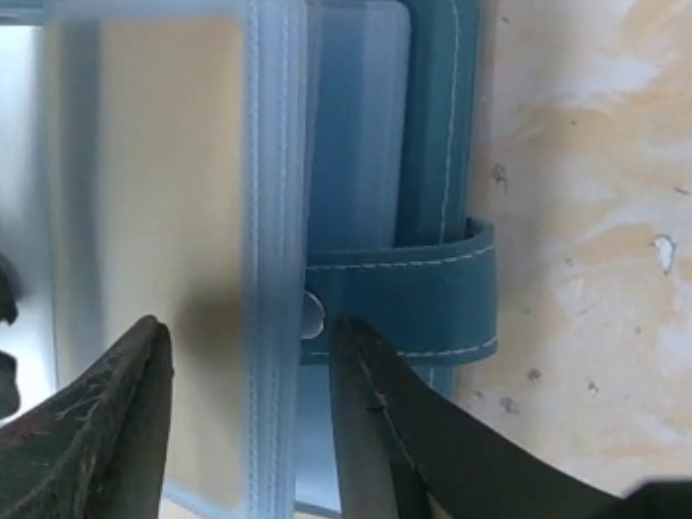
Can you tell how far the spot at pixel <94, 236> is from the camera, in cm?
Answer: 17
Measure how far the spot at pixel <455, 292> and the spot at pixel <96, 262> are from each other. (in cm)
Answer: 7
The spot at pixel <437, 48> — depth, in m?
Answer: 0.15
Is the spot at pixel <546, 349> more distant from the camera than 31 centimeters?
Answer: no
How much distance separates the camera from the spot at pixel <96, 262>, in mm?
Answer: 167
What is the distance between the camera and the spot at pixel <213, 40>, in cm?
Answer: 14
